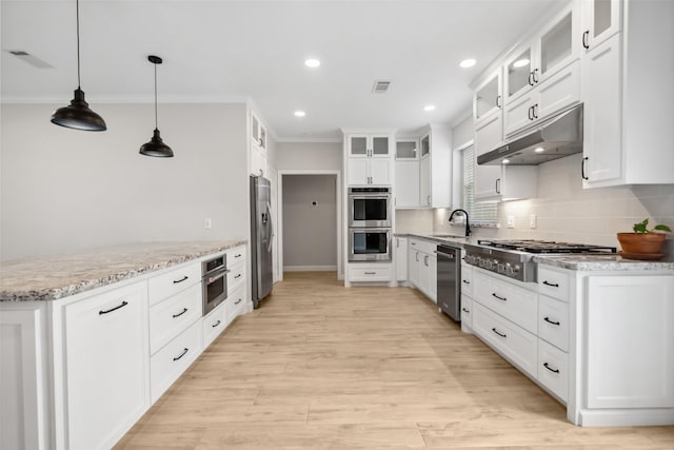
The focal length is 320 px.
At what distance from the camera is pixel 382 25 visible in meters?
2.50

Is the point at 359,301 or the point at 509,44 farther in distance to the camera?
the point at 359,301

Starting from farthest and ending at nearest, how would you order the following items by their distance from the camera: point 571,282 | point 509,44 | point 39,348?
point 509,44
point 571,282
point 39,348

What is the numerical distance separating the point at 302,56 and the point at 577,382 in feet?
10.3

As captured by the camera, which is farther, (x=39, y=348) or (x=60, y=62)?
(x=60, y=62)

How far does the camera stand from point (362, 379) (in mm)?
2270

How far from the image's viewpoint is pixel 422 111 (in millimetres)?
4496

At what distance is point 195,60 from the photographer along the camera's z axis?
3045mm

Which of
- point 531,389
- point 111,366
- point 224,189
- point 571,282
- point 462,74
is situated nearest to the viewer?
point 111,366

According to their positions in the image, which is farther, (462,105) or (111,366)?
(462,105)

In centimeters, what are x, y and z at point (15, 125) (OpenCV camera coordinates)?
(-391, -120, 391)

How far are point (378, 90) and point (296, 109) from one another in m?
1.22

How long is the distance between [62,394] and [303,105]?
12.6ft

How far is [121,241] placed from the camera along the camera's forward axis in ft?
13.1

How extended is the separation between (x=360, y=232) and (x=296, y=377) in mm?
3275

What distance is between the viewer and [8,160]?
389 cm

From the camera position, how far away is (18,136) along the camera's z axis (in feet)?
12.8

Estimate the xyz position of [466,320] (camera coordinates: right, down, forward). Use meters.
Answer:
(1.25, 0.93, 3.12)

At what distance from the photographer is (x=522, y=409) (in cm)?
191

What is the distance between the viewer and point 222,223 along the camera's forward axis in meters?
4.02

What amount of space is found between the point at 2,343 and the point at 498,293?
2.76 m

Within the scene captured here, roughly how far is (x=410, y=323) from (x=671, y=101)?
2683 millimetres

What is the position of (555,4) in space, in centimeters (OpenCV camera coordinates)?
(153, -154, 225)
